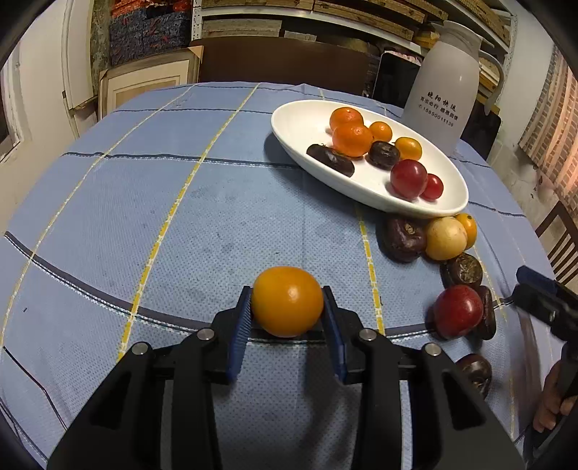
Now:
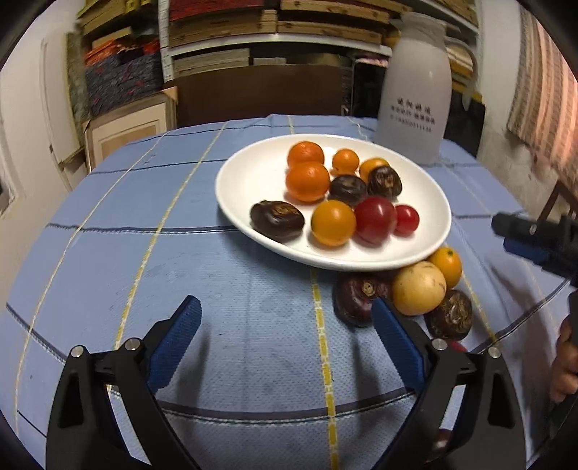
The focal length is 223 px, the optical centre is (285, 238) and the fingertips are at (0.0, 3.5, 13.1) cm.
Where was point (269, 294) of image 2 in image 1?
[323, 222]
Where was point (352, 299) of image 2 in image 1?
[399, 234]
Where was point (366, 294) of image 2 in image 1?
[408, 232]
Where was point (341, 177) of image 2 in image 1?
[379, 142]
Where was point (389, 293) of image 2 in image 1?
[424, 236]
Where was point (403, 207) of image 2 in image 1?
[431, 175]
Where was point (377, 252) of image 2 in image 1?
[412, 204]
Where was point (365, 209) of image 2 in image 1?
[403, 168]
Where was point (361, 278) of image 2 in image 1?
[403, 219]
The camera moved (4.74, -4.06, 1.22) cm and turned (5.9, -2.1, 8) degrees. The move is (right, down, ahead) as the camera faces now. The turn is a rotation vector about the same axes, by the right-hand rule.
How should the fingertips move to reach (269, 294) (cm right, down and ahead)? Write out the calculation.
Match in image 1: (323, 222)
Lens distortion: small
With the camera's turn undone = (323, 222) rotated by (-5.9, 2.1, -8) degrees = (330, 239)
Shift in x = 330 - 269 = 61 px
Pixels from centre = 330 - 285 = 45 px
Depth = (focal length * move right - pixels from centre * move ahead) / shift = (223 * 4.74 - 45 * 1.22) / 61 = (1057.02 - 54.9) / 61 = 1002.12 / 61 = 16.4 cm
Right of the camera = (x - centre x) * depth / focal length = (269 - 285) * 16.4 / 223 = -1.2 cm
Down from the camera = (y - centre y) * depth / focal length = (294 - 238) * 16.4 / 223 = 4.1 cm
Offset = (right, down, depth) - fingertips = (-1.2, 4.1, 16.4) - (0.0, 3.5, 13.1) = (-1.2, 0.6, 3.3) cm
If I closed now, would that point be between the fingertips? no
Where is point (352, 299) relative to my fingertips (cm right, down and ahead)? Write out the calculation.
Match in image 1: (399, 234)
Lens distortion: too large to triangulate
Depth: about 13.9 cm
Right of the camera: about 4.4 cm
Down from the camera: about 4.1 cm
Offset = (right, down, depth) - fingertips = (4.4, 4.1, 13.9) - (0.0, 3.5, 13.1) = (4.4, 0.6, 0.8) cm
If I closed now, would that point be between the fingertips? maybe
